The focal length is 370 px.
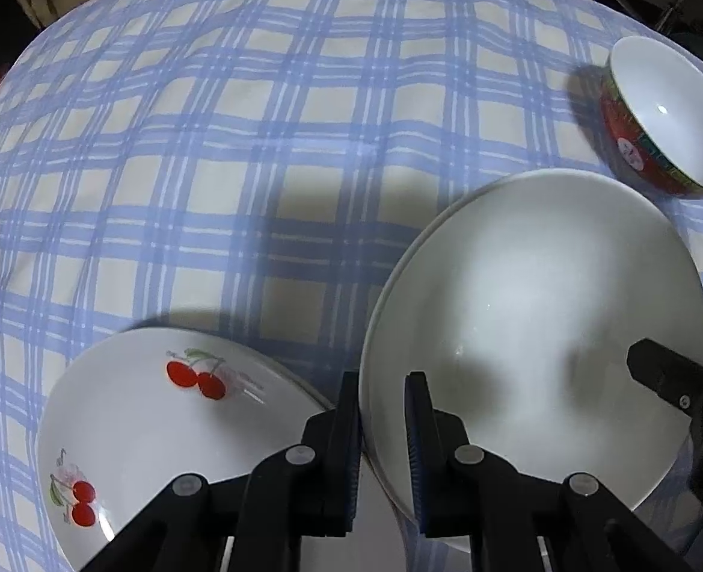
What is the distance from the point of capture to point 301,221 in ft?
0.574

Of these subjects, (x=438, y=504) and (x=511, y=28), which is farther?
(x=511, y=28)

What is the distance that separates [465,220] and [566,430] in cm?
11.0

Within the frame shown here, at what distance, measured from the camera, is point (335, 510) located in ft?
0.215

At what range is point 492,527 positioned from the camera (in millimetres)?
53

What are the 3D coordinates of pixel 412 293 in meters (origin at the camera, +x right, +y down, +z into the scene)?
(0.021, 0.003, 0.124)

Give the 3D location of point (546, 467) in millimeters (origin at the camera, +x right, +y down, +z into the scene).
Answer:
(86, 82, 136)

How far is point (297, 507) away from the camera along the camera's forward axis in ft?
0.218

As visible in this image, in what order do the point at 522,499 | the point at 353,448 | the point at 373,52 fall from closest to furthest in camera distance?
1. the point at 522,499
2. the point at 353,448
3. the point at 373,52

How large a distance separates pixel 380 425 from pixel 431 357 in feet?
0.142

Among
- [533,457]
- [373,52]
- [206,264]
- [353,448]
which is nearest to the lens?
[353,448]

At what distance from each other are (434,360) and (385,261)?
5.1cm

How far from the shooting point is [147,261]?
17.2 cm

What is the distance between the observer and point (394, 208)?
172 mm

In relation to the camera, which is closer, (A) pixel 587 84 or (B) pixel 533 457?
(B) pixel 533 457

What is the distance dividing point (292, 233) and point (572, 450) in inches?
6.55

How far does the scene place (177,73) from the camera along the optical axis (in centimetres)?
19.8

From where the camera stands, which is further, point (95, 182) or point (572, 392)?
point (95, 182)

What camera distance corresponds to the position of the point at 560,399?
0.483 feet

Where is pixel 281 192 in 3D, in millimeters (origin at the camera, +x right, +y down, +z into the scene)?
(-35, -46, 178)

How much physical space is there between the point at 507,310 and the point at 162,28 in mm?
323

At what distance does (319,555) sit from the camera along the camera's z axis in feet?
0.453
